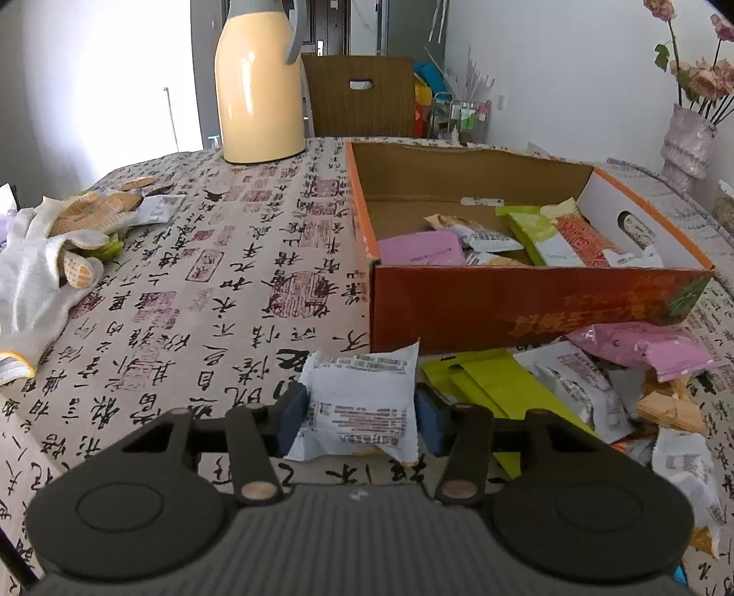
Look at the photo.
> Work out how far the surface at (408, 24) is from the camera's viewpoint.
84.6 inches
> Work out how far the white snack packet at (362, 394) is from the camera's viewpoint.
5.2 inches
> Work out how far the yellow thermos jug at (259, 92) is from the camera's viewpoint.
16.4 inches
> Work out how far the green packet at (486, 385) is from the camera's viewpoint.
6.4 inches
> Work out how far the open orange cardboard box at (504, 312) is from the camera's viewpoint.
7.3 inches
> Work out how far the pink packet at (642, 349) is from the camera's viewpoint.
5.6 inches
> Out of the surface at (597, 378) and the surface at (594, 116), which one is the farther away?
the surface at (594, 116)
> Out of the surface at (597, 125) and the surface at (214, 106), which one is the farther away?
the surface at (214, 106)
